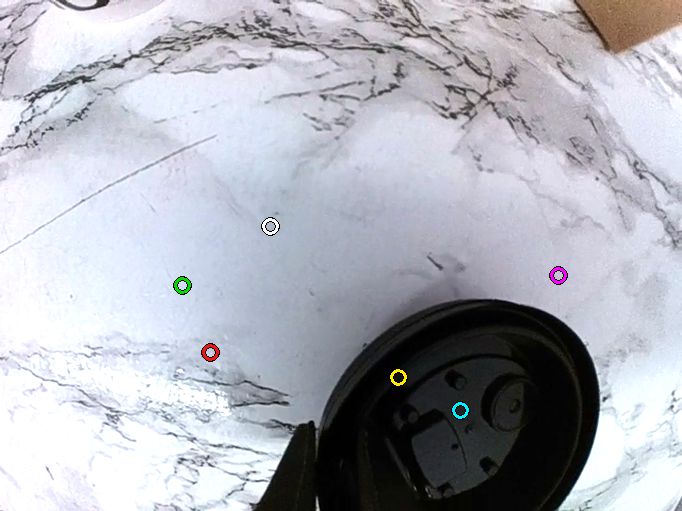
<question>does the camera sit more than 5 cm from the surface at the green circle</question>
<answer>yes</answer>
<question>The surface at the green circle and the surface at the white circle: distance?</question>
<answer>3.3 cm</answer>
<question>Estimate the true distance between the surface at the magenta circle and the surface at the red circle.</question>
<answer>12.4 cm</answer>
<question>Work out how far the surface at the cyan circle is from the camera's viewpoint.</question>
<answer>9.8 cm</answer>
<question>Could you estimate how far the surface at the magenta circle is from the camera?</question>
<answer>11.7 cm</answer>
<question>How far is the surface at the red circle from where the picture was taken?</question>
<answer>11.0 cm</answer>
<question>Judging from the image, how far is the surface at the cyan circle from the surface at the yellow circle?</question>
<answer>2.5 cm</answer>
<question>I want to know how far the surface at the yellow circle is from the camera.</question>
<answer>9.4 cm</answer>
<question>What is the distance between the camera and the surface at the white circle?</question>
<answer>10.8 cm</answer>
